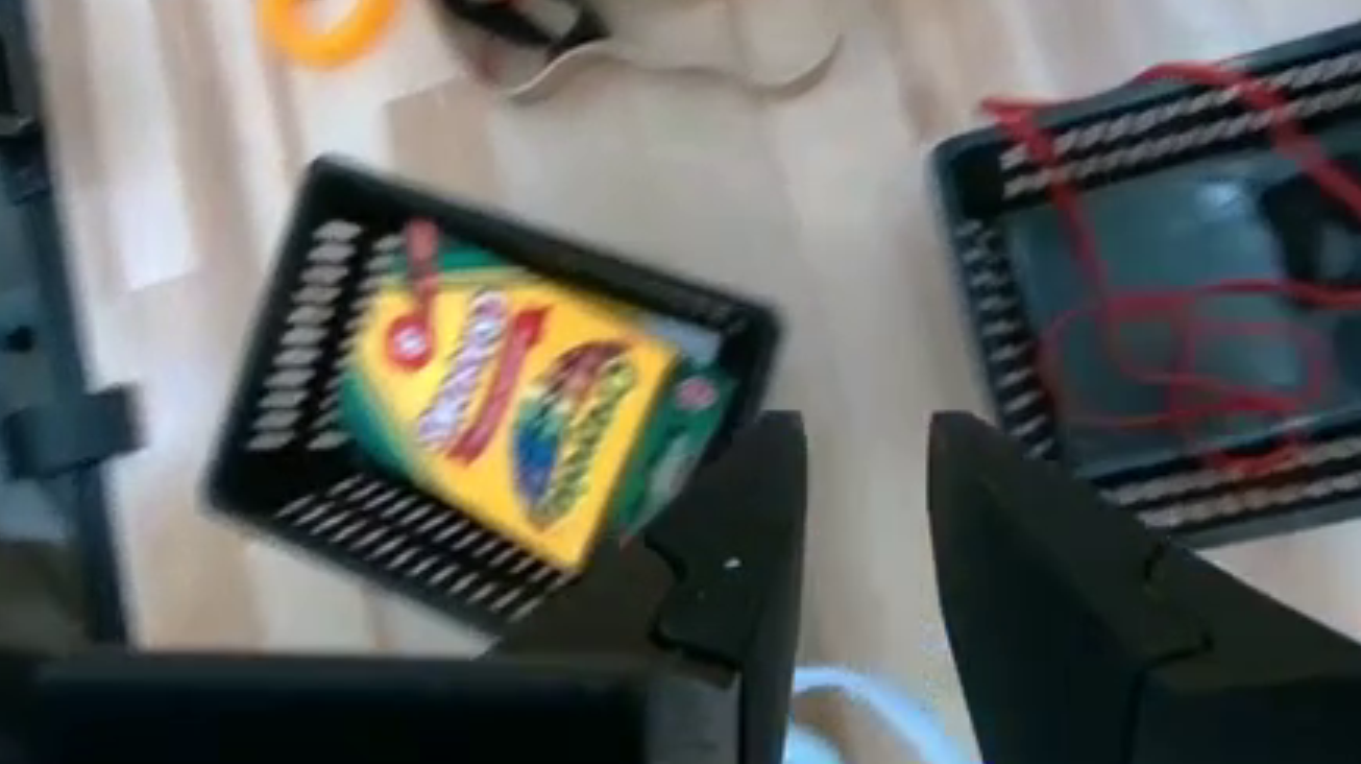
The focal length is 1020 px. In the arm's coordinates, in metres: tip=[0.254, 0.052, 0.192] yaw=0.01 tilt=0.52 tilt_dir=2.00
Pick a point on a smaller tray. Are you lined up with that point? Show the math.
Smaller tray: pixel (292, 480)
Where the gripper would land: (959, 413)
Error right in the image ≈ -0.206 m
Error up in the image ≈ -0.023 m
Image right, in the arm's axes = (cos(yaw), sin(yaw)) = (cos(0.01), sin(0.01)) = (1.000, 0.010)
Image up, in the arm's axes = (-sin(yaw), cos(yaw)) = (-0.010, 1.000)
Move = error right × image right + error up × image up = -0.206 × (1.000, 0.010) + (-0.023) × (-0.010, 1.000) = (-0.206, -0.025) m
New position = tip + move = (0.254, 0.052) + (-0.206, -0.025) = (0.048, 0.027) m
Distance to move = √((-0.206)² + (-0.025)²) = 0.208 m
Lined up (within 0.02 m)? 0.208 ≥ 0.02, so no
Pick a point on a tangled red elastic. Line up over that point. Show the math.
Tangled red elastic: pixel (1202, 399)
Where the gripper would land: (959, 413)
Error right in the image ≈ 0.069 m
Error up in the image ≈ 0.005 m
Image right, in the arm's axes = (cos(yaw), sin(yaw)) = (cos(0.01), sin(0.01)) = (1.000, 0.010)
Image up, in the arm's axes = (-sin(yaw), cos(yaw)) = (-0.010, 1.000)
Move = error right × image right + error up × image up = 0.069 × (1.000, 0.010) + 0.005 × (-0.010, 1.000) = (0.069, 0.006) m
New position = tip + move = (0.254, 0.052) + (0.069, 0.006) = (0.323, 0.058) m
Distance to move = √(0.069² + 0.006²) = 0.069 m
Lined up to begin with (within 0.02 m)? 0.069 ≥ 0.02, so no
